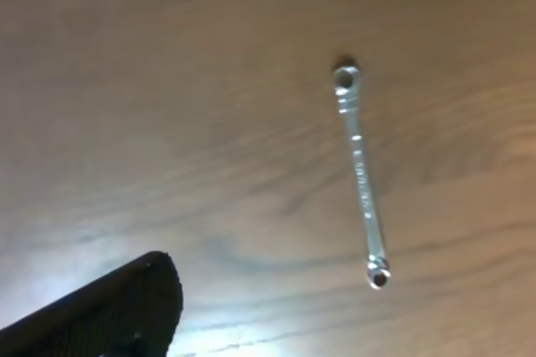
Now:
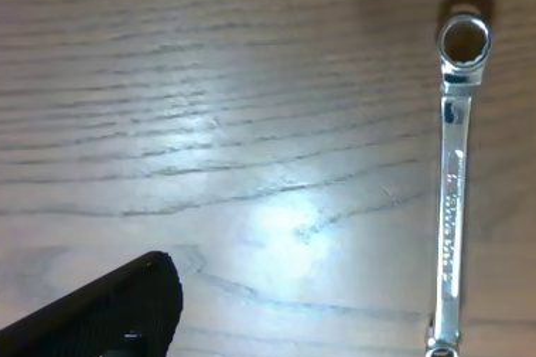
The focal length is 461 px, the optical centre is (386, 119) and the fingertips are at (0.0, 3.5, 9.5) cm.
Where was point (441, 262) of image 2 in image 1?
[364, 211]
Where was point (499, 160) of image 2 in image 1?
[380, 141]
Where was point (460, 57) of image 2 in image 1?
[345, 87]
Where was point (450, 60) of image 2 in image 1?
[340, 87]
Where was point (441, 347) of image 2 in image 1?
[378, 271]
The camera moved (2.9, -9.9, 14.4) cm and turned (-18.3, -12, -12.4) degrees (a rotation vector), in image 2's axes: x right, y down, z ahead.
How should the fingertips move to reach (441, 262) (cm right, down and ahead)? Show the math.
In image 1: (364, 211)
Lens distortion: small
With the camera's turn undone = (364, 211) rotated by (18.3, 12, 12.4) degrees = (458, 67)
Parallax in y = 67 - 262 = -195 px
Pixels from centre = 67 - 119 = -52 px
Depth = (focal length * move down - pixels from centre * move ahead) / parallax = (461 * (-9.9) - (-52) * 14.4) / (-195) = (-4563.9 - (-748.8)) / (-195) = -3815.1 / (-195) = 19.6 cm
Right of the camera = (x - centre x) * depth / focal length = (441 - 386) * 19.6 / 461 = 2.3 cm
Down from the camera = (y - centre y) * depth / focal length = (262 - 119) * 19.6 / 461 = 6.1 cm
From the fingertips = (right, down, depth) - fingertips = (2.3, 6.1, 19.6) - (0.0, 3.5, 9.5) = (2.3, 2.6, 10.1) cm
Would the fingertips close on that exact spot? no
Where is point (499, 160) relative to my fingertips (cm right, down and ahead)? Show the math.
In image 1: (380, 141)
Lens distortion: small
With the camera's turn undone = (380, 141) rotated by (18.3, 12, 12.4) degrees = (491, -1)
Parallax in y = -1 - 160 = -161 px
Pixels from centre = -1 - 119 = -120 px
Depth = (focal length * move down - pixels from centre * move ahead) / parallax = (461 * (-9.9) - (-120) * 14.4) / (-161) = (-4563.9 - (-1728)) / (-161) = -2835.9 / (-161) = 17.6 cm
Right of the camera = (x - centre x) * depth / focal length = (499 - 386) * 17.6 / 461 = 4.3 cm
Down from the camera = (y - centre y) * depth / focal length = (160 - 119) * 17.6 / 461 = 1.6 cm
From the fingertips = (right, down, depth) - fingertips = (4.3, 1.6, 17.6) - (0.0, 3.5, 9.5) = (4.3, -1.9, 8.1) cm
Would the fingertips close on that exact spot? no
